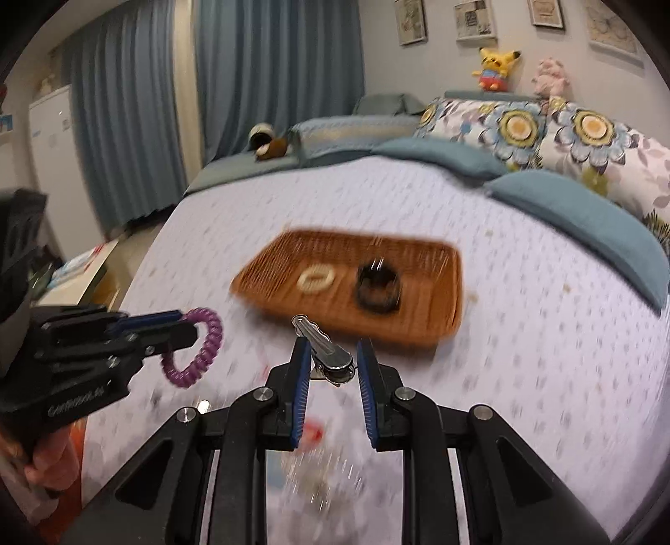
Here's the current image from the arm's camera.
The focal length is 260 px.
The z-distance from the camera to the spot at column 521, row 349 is 9.8 inches.
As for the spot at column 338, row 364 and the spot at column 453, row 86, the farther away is the spot at column 453, row 86.
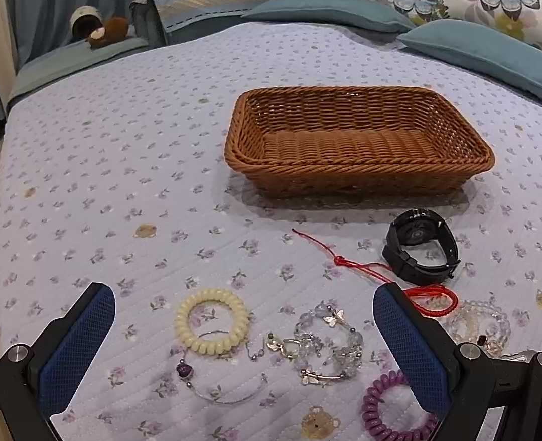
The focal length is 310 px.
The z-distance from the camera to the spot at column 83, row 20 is 55.8 inches.
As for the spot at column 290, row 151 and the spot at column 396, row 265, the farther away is the spot at column 290, row 151.
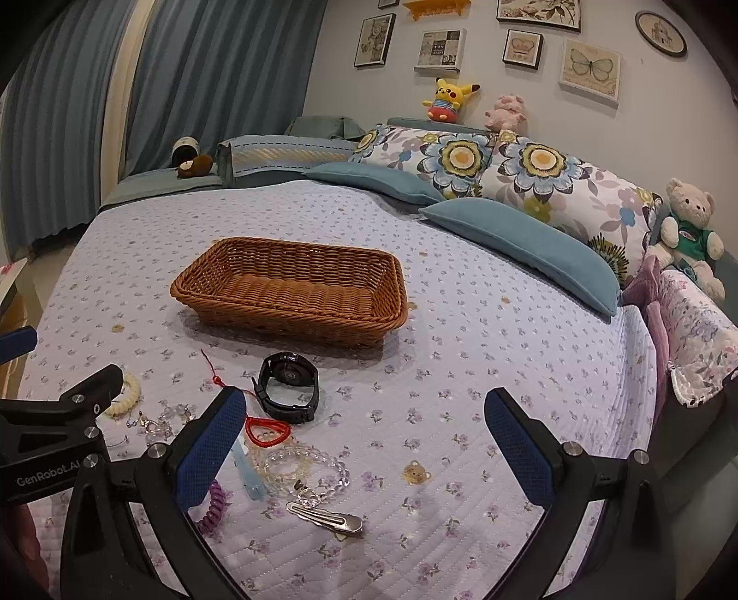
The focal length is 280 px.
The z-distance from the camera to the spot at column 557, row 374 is 14.6 inches.
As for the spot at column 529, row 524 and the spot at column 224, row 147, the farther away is the spot at column 224, row 147.
